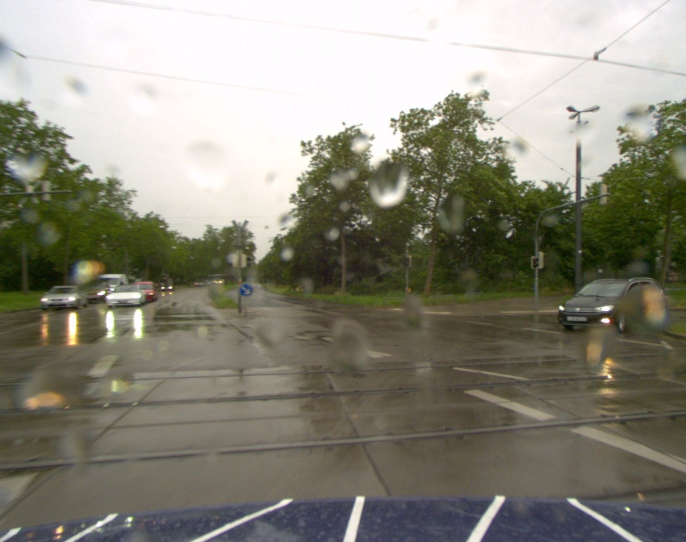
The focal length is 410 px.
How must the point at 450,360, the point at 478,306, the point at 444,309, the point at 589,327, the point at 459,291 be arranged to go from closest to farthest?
1. the point at 450,360
2. the point at 589,327
3. the point at 444,309
4. the point at 478,306
5. the point at 459,291

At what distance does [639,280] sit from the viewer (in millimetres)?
40063

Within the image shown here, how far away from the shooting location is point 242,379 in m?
7.08

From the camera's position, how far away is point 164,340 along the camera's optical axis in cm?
1151

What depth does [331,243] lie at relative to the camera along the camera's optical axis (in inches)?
1794

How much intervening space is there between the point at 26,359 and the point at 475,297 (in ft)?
85.4

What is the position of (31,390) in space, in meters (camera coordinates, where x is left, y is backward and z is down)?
(4.86, -6.63, 1.88)

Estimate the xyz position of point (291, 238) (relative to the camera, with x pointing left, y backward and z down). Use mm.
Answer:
(5598, -47380, -3540)

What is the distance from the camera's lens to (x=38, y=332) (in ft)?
46.2

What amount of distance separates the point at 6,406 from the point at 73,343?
5.81 m

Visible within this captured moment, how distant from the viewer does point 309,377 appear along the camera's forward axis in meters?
7.26

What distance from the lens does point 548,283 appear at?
1286 inches

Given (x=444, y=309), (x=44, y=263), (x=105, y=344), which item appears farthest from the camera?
(x=44, y=263)

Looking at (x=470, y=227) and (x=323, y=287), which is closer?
(x=470, y=227)

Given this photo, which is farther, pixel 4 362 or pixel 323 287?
pixel 323 287

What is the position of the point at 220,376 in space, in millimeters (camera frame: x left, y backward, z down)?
(2162, -7419, 1896)

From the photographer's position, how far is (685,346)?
33.1 feet

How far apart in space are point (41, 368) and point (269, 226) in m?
44.9

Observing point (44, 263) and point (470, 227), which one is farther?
point (44, 263)

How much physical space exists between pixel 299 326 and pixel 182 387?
26.8 ft

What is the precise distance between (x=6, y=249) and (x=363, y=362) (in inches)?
2714

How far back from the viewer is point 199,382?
6.99 m

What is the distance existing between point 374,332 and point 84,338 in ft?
28.8
